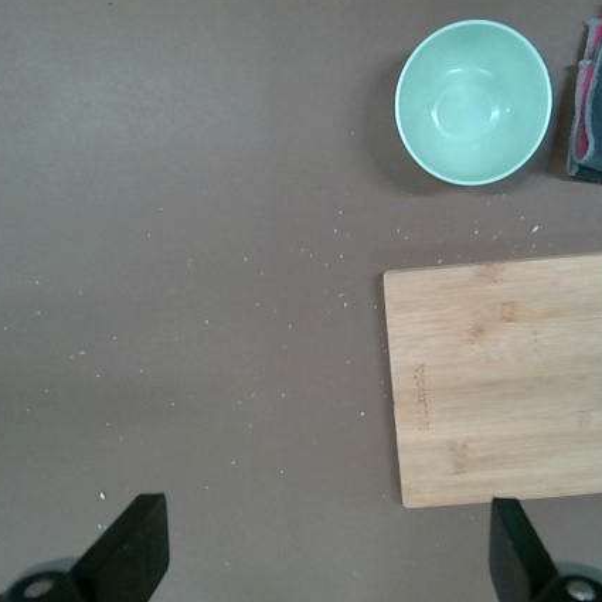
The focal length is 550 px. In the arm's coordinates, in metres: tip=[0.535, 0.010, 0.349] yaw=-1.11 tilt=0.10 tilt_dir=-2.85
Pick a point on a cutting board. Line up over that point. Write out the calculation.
Cutting board: at (513, 354)
Going straight down, the gripper lands at: (360, 295)
Gap right in the image: about 0.139 m
Gap up in the image: about -0.055 m
Image right, in the arm's axes = (cos(yaw), sin(yaw)) = (cos(-1.11), sin(-1.11)) = (0.445, -0.896)
Image up, in the arm's axes = (-sin(yaw), cos(yaw)) = (0.896, 0.445)
Move = gap right * image right + gap up * image up = 0.139 * (0.445, -0.896) + (-0.055) * (0.896, 0.445) = (0.013, -0.149) m
Target = tip + move = (0.535, 0.010) + (0.013, -0.149) = (0.548, -0.139) m
Distance to move = sqrt(0.013^2 + (-0.149)^2) = 0.150 m
Already lined up (within 0.02 m)? 0.150 >= 0.02, so no
